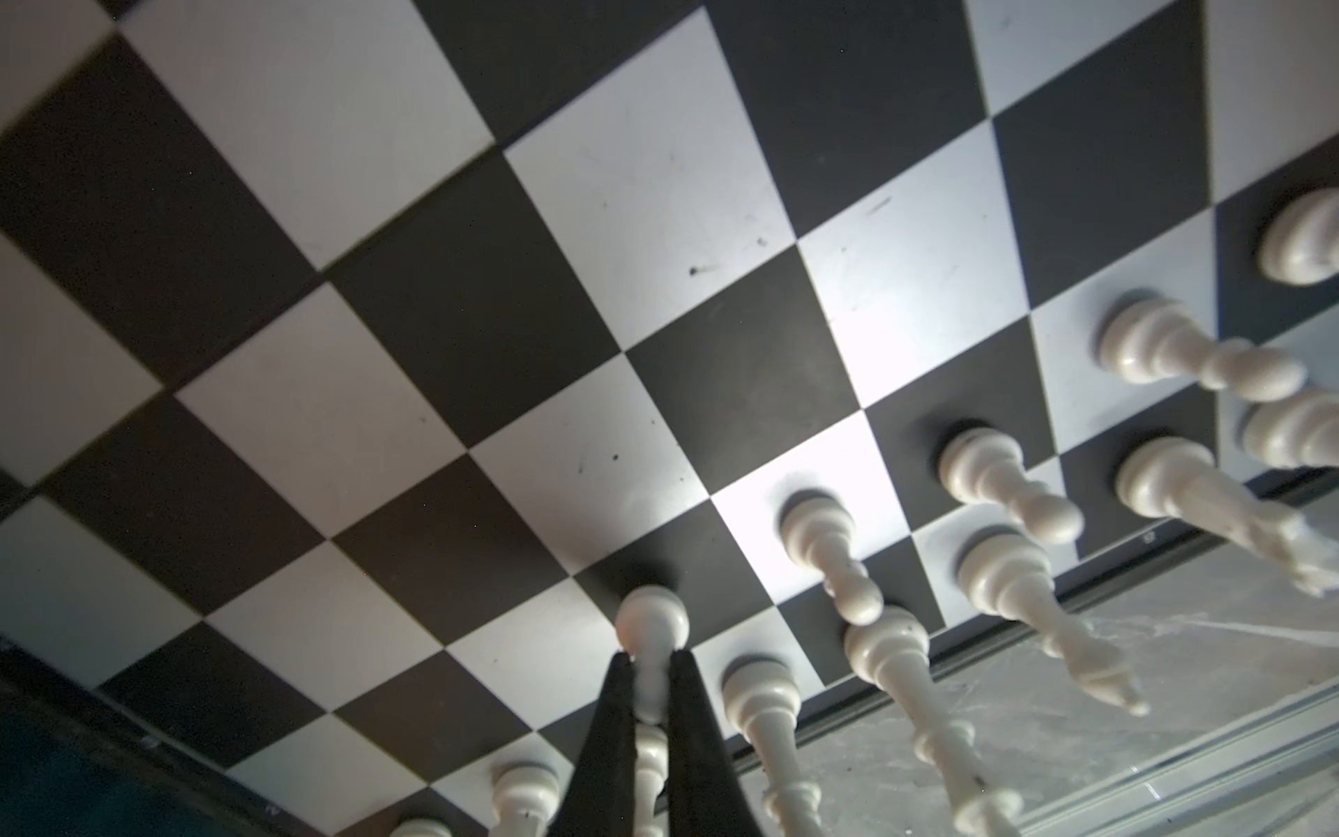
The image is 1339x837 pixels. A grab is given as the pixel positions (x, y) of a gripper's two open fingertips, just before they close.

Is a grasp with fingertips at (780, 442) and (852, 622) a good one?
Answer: Yes

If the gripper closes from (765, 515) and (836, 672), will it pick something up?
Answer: No

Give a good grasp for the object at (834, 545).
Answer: [[746, 567], [897, 507]]

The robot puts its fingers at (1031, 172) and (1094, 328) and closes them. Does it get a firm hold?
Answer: No

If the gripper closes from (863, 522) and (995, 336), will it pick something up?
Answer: No

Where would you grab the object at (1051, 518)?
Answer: [[920, 541], [1052, 386]]

